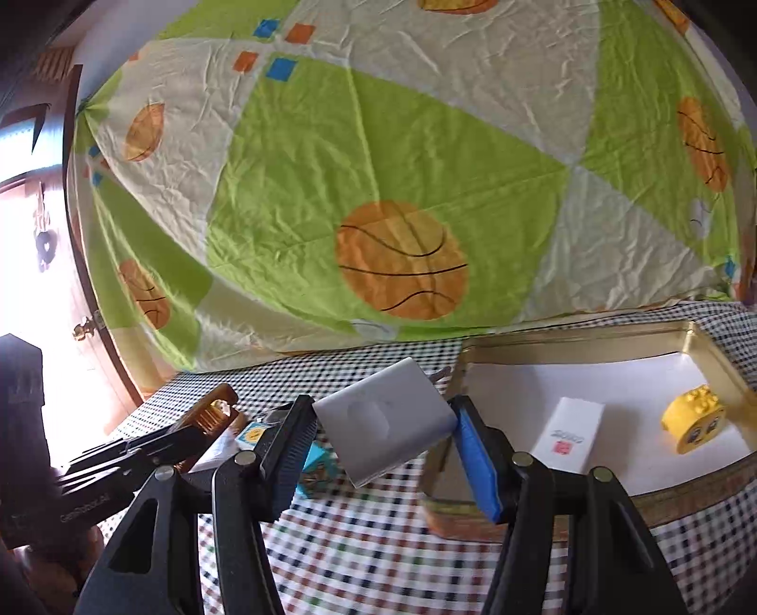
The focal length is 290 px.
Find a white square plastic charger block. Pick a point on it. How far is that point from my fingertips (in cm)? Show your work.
Where the fingertips would meet: pixel (384, 405), depth ≈ 12.9 cm
White square plastic charger block: pixel (387, 417), depth ≈ 10.5 cm
Forward = object depth − fingertip depth = 10.5 − 12.9 = -2.4 cm
Right of the fingertips ≈ 0.1 cm
Down from the fingertips ≈ -0.2 cm
Total distance = √(forward² + right² + down²) = √((-2.4)² + 0.1² + (-0.2)²) = 2.4 cm
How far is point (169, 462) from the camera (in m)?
0.12
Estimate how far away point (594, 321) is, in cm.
32.0
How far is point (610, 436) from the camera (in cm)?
16.9
